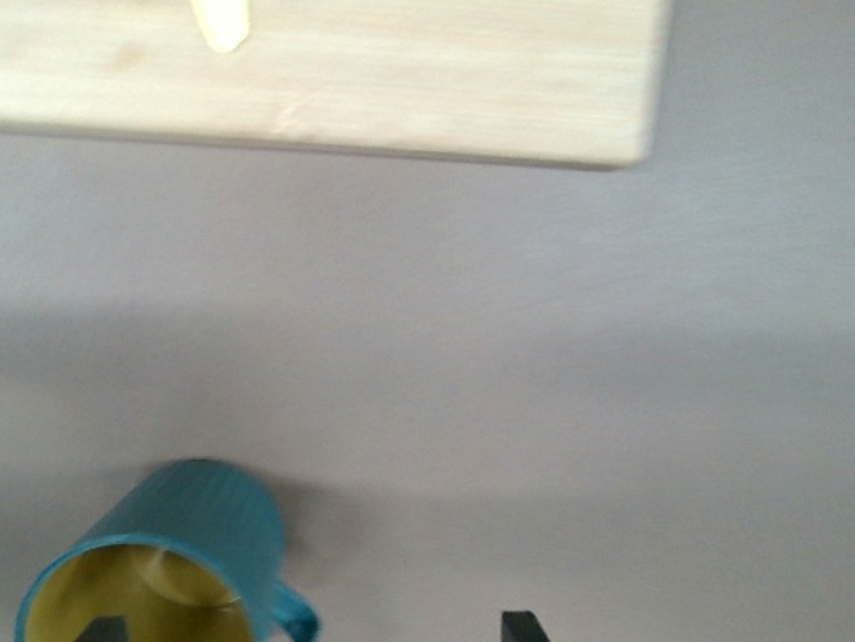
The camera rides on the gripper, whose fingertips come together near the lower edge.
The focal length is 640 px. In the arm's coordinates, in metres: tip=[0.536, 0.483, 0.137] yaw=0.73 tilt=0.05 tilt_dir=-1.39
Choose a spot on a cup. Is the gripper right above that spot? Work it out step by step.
Cup: pixel (181, 614)
Going straight down, the gripper lands at: (341, 472)
Error right in the image ≈ -0.072 m
Error up in the image ≈ -0.059 m
Image right, in the arm's axes = (cos(yaw), sin(yaw)) = (cos(0.73), sin(0.73)) = (0.745, 0.667)
Image up, in the arm's axes = (-sin(yaw), cos(yaw)) = (-0.667, 0.745)
Move = error right × image right + error up × image up = -0.072 × (0.745, 0.667) + (-0.059) × (-0.667, 0.745) = (-0.014, -0.092) m
Goal = tip + move = (0.536, 0.483) + (-0.014, -0.092) = (0.522, 0.391) m
Distance to move = √((-0.014)² + (-0.092)²) = 0.093 m
Lined up (within 0.02 m)? 0.093 ≥ 0.02, so no
